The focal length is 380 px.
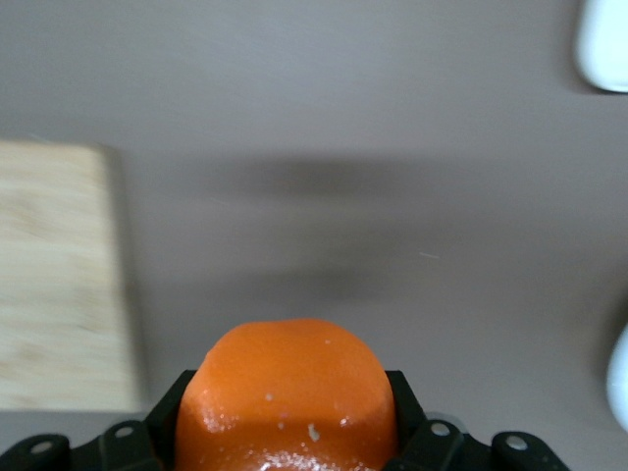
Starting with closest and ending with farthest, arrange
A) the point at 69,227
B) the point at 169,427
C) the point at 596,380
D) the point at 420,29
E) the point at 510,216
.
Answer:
1. the point at 169,427
2. the point at 420,29
3. the point at 69,227
4. the point at 510,216
5. the point at 596,380

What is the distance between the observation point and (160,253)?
311 millimetres

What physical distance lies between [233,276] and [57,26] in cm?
21.4

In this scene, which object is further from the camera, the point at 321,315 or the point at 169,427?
the point at 321,315

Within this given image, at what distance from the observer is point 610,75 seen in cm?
27.3

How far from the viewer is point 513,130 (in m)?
0.288

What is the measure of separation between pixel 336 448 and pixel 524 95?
284mm

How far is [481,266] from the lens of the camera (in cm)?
32.5

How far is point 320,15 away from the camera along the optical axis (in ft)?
0.848

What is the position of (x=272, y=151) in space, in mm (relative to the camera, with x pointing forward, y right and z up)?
(287, -34, 67)

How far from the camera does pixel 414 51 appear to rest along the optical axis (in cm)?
26.8

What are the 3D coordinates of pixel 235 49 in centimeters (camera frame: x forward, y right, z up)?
(26.4, -5.7, 13.3)

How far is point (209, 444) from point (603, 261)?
359 millimetres

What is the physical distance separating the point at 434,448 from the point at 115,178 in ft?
0.932

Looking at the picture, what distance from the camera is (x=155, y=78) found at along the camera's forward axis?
268 mm

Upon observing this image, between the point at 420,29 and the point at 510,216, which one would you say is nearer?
the point at 420,29

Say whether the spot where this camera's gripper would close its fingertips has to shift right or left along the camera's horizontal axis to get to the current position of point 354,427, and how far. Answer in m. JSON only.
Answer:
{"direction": "right", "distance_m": 0.021}

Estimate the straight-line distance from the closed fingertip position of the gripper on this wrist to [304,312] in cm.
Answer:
17.0

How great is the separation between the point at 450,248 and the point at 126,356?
0.294m

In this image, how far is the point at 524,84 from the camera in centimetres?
27.8

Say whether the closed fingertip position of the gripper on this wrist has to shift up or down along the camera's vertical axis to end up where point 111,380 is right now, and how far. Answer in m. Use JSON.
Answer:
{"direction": "down", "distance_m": 0.063}

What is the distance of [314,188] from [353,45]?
10.6 cm

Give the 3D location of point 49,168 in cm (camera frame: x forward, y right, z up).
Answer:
(27.3, -19.4, 5.2)

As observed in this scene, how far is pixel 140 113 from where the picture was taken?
10.83 inches

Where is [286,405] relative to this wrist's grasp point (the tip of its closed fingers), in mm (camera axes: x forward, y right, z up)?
(-59, 2, 16)

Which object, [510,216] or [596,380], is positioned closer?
[510,216]

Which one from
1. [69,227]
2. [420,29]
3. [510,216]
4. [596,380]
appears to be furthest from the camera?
[596,380]
